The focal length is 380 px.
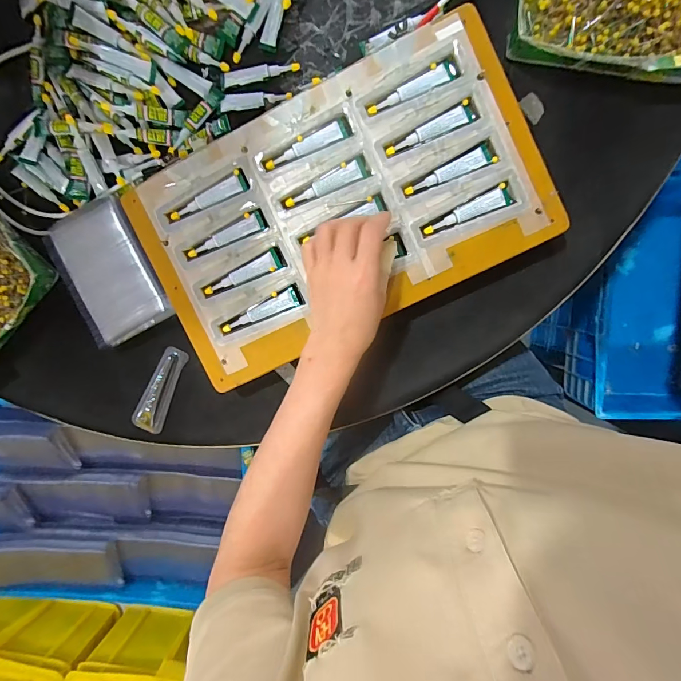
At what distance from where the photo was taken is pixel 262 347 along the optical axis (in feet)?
1.296

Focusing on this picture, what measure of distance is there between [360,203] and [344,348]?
147 millimetres

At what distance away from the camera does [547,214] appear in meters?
0.357

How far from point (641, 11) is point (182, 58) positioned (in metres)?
0.446

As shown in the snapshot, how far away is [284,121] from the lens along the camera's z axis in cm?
37.1

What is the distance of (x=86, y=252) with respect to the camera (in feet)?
1.377

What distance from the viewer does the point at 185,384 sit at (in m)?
0.453

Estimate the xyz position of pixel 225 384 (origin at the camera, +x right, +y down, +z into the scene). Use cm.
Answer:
(-12.2, 4.7, 40.3)

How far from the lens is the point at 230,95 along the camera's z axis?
0.407 m

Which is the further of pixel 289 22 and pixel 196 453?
pixel 196 453

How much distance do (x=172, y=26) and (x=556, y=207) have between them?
1.400ft

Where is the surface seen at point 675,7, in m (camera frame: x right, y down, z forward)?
(0.302, -0.301, 0.344)

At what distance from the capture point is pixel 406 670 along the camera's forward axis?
0.167m

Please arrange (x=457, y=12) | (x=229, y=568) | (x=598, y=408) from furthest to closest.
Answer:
(x=598, y=408), (x=457, y=12), (x=229, y=568)

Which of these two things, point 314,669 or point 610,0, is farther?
point 610,0

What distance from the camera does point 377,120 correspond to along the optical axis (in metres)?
0.365

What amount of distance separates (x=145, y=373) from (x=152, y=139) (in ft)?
0.863

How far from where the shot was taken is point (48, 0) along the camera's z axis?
0.406 metres

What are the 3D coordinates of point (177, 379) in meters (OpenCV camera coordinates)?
(-0.193, 0.046, 0.451)

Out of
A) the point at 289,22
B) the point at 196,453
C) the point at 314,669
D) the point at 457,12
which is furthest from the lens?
the point at 196,453

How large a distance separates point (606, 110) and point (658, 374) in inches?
20.86

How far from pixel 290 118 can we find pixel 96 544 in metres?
0.818

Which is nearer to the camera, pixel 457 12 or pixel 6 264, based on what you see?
pixel 457 12
